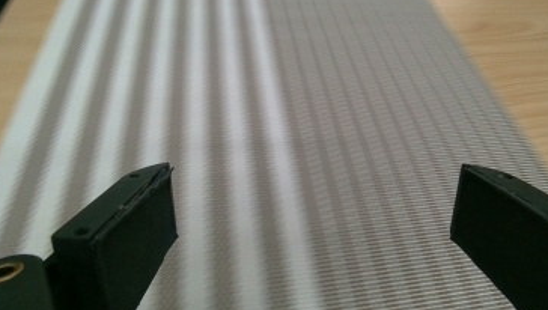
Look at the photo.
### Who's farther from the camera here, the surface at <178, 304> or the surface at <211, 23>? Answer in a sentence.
As for the surface at <178, 304> and the surface at <211, 23>, the farther away is the surface at <211, 23>.

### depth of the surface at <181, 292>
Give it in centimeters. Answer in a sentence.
Seen from the camera, the surface at <181, 292> lies at a depth of 13.5 cm.

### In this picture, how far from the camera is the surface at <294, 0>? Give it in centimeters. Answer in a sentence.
The camera's distance to the surface at <294, 0> comes out to 26.7 cm.

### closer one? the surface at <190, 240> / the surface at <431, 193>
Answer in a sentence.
Of the surface at <190, 240> and the surface at <431, 193>, the shallower in depth is the surface at <190, 240>.

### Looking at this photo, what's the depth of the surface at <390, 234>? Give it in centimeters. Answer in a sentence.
The photo places the surface at <390, 234> at a depth of 15.7 cm.

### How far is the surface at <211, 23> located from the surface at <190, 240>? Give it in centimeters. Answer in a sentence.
From the surface at <211, 23> to the surface at <190, 240> it is 16.1 cm.

